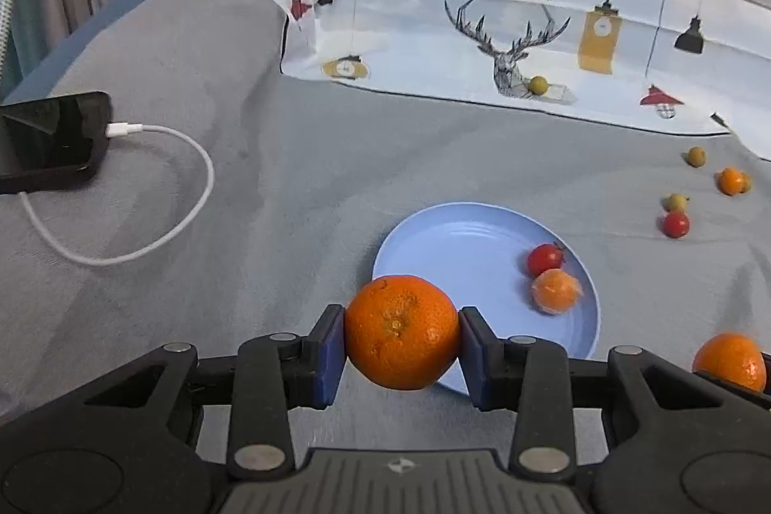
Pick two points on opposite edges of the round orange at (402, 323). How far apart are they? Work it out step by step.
Actual size ~ 3.4 cm
Opposite edges: (400, 275), (405, 391)
Size in pixels = sqrt((405 - 400)**2 + (391 - 275)**2) = 116 px
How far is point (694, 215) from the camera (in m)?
0.518
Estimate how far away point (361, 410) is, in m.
0.321
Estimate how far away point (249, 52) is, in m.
0.425
